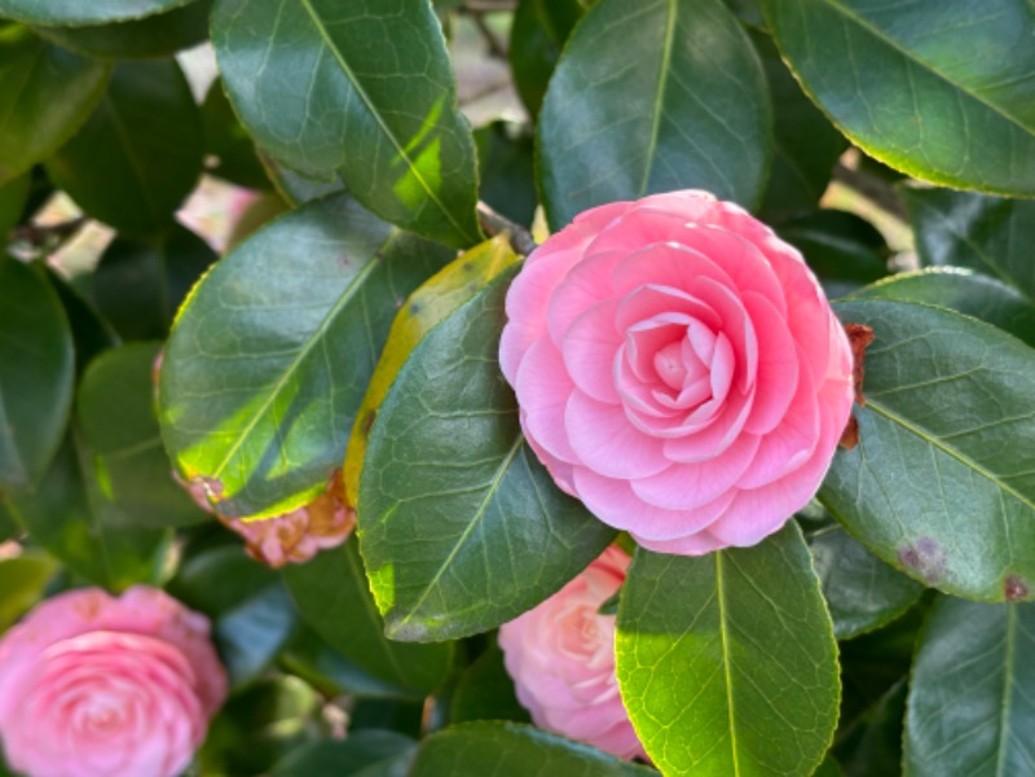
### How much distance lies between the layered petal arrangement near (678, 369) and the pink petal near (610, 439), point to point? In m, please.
0.020 m

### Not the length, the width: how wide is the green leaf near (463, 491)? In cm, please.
5.2 cm

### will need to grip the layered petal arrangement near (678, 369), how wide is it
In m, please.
0.072 m

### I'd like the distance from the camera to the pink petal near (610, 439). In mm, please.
369 mm

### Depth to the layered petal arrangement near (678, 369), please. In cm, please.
36.5 cm

